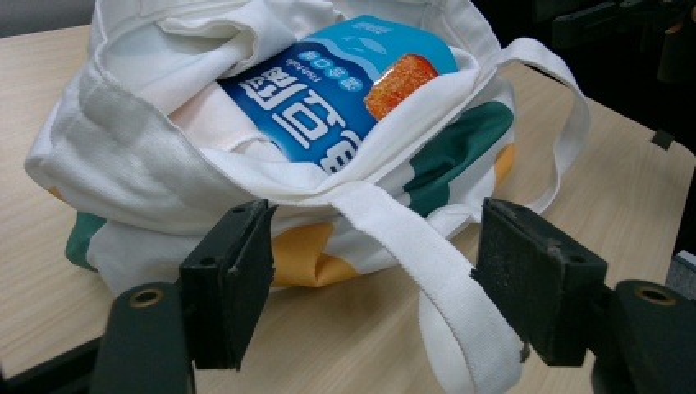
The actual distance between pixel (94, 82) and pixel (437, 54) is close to 23.6cm.
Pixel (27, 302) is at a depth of 19.8cm.
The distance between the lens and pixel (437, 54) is 28.4cm.
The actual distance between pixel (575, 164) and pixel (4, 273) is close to 49.0cm.
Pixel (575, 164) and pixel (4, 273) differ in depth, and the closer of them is pixel (4, 273).
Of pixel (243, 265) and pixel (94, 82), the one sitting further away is pixel (94, 82).
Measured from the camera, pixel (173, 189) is 14.5cm away.
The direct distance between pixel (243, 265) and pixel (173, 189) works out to 8.5cm.
